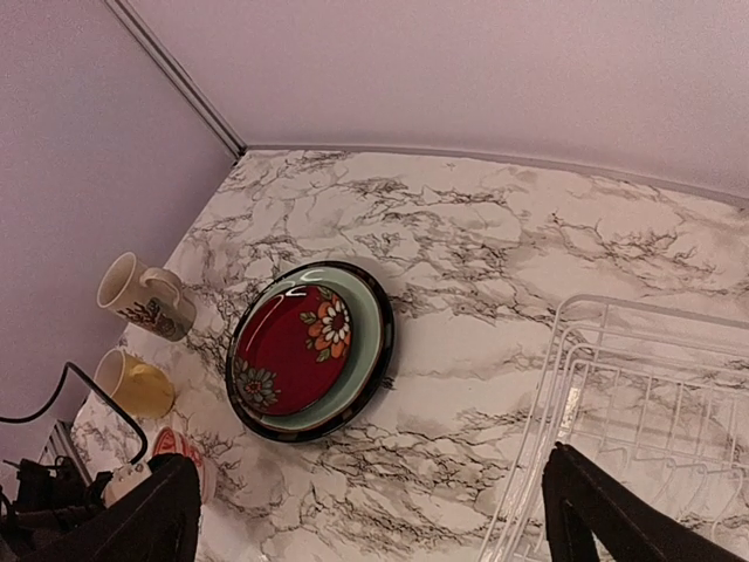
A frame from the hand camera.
After a top-bottom mirror of this image, would the part of the rack located at [644, 386] sit in the right or left half?
right
From the middle of the image, which direction, right or left, should a sideways sweep go so that it reaches the border having never met the rack located at [644, 386]?
left
